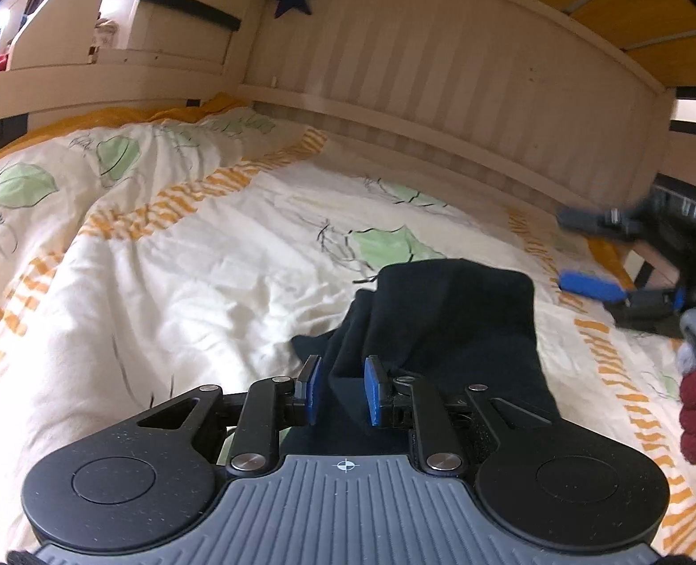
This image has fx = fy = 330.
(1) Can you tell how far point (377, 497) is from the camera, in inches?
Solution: 2.0 inches
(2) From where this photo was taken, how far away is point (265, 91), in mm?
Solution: 1217 millimeters
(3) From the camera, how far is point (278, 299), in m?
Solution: 0.370 meters
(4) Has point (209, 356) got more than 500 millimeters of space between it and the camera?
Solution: no
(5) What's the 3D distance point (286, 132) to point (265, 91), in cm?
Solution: 27.5 centimeters
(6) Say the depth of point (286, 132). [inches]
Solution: 45.9 inches
